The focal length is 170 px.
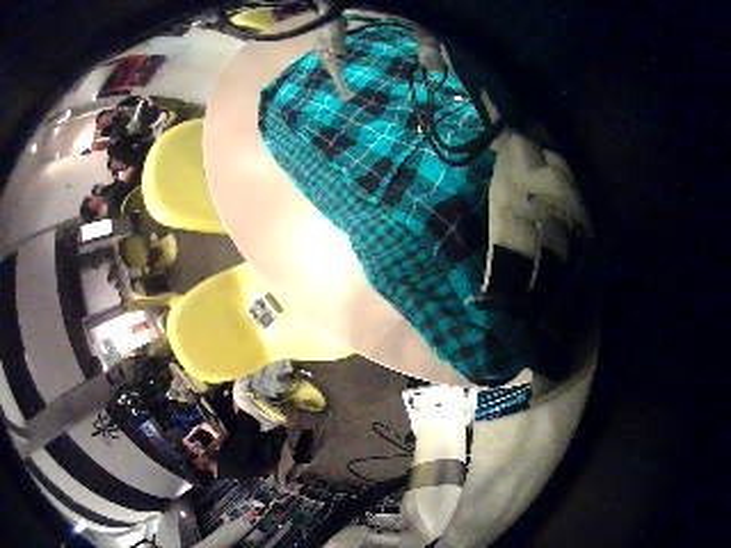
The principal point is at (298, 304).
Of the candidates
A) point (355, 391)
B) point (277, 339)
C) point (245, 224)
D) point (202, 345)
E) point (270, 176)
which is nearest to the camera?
point (270, 176)

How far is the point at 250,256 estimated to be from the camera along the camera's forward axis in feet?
0.92

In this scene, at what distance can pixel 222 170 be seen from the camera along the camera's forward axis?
24.8cm

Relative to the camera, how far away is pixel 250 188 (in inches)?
9.21

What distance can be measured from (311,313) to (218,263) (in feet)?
5.70

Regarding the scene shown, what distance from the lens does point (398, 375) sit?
39.61 inches

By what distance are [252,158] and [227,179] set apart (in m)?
0.07

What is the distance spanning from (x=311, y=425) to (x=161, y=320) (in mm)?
2687

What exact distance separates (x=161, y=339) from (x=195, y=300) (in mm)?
2660

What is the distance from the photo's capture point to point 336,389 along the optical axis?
1343 millimetres

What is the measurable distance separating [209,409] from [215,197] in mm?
1428

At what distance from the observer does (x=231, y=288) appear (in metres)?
0.77

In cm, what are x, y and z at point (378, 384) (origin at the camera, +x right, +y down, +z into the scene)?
(59.4, 59.8, 111.8)

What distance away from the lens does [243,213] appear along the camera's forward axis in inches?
10.19

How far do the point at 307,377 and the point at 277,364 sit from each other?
16.62 inches

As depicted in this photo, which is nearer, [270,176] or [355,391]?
[270,176]

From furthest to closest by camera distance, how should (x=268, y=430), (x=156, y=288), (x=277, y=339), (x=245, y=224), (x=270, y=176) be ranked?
1. (x=156, y=288)
2. (x=268, y=430)
3. (x=277, y=339)
4. (x=245, y=224)
5. (x=270, y=176)

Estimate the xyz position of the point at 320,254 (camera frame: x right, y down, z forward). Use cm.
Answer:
(3.0, -6.3, 21.2)

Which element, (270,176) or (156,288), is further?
(156,288)

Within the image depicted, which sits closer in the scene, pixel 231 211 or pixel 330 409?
pixel 231 211

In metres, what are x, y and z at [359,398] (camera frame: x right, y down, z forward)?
(0.510, 0.777, 1.244)

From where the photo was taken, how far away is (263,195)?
8.89 inches

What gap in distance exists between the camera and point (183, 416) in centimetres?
113.2
